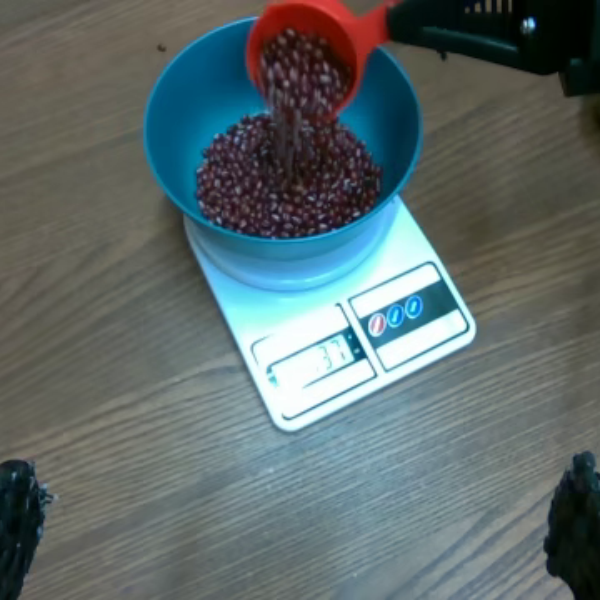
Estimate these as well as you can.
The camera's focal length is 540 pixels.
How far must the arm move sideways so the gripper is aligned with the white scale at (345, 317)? Should be 2.7 cm right.
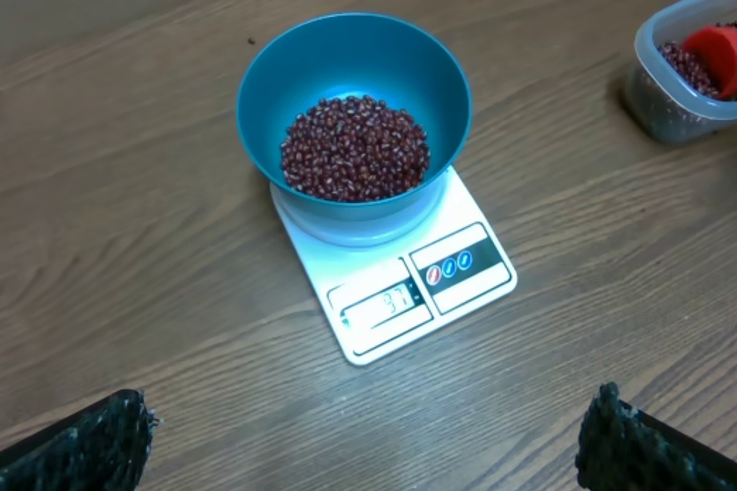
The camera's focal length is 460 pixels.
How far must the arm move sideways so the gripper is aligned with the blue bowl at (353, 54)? Should be 1.6 cm left.
